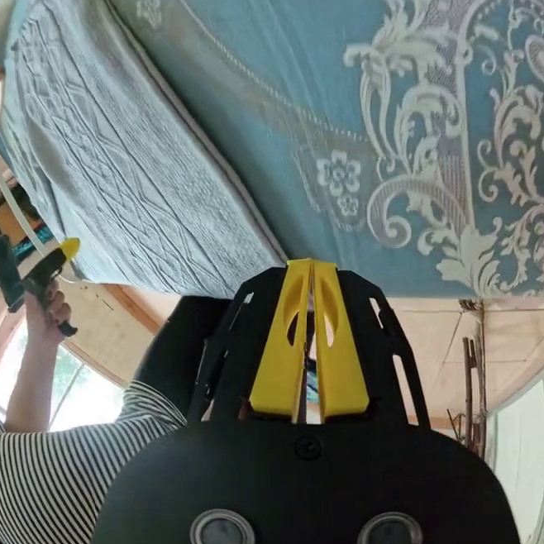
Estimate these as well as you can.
Checking: how far is the point at (x=174, y=159) from my camera right now (cm)? Answer in JSON.
Answer: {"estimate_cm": 28.6}
Checking: how far is the point at (x=238, y=209) from my camera right now (cm)? Answer in JSON.
Answer: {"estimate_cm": 29.6}
Checking: how far is the point at (x=116, y=355) from my camera right now (cm)? Answer in JSON.
Answer: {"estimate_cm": 330.2}
Checking: how far is the point at (x=427, y=82) from my camera right now (cm)? Answer in JSON.
Answer: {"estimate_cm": 11.7}
Checking: how far is the point at (x=303, y=107) from my camera right now (cm)? Answer in JSON.
Answer: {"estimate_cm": 18.2}
Checking: how far is the point at (x=506, y=274) from my camera right now (cm)? Answer in JSON.
Answer: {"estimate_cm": 17.9}
What's the range from the camera to the point at (x=464, y=192) (cm)? Answer in JSON.
Answer: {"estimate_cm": 15.9}
